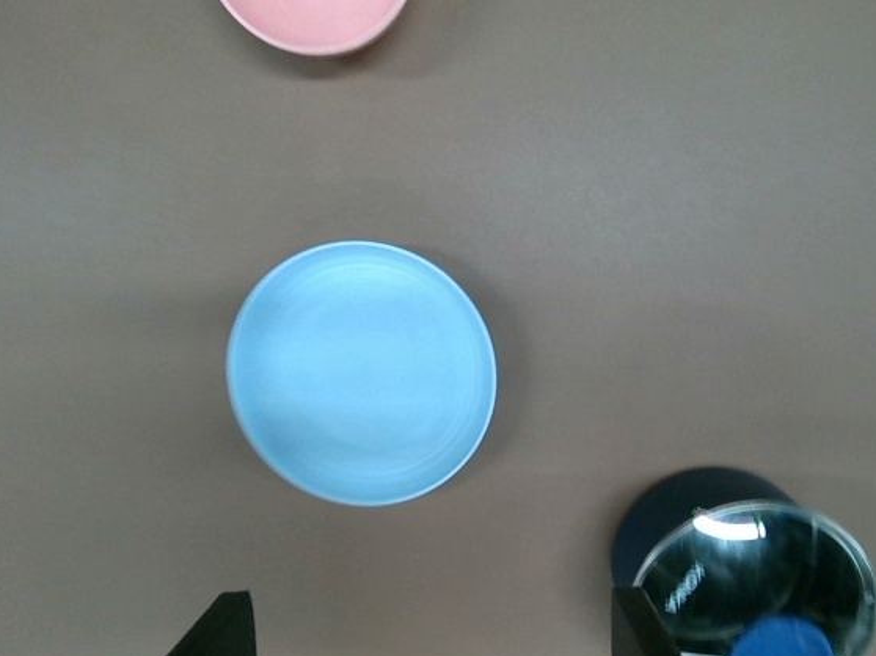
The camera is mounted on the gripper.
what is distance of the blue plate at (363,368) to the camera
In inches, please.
Somewhere near 18.2 in.
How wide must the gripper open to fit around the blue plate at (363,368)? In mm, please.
That'd be about 197 mm.
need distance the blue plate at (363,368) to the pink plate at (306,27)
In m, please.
I get 0.237 m.
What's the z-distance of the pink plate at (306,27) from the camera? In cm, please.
About 40.7 cm from the camera.
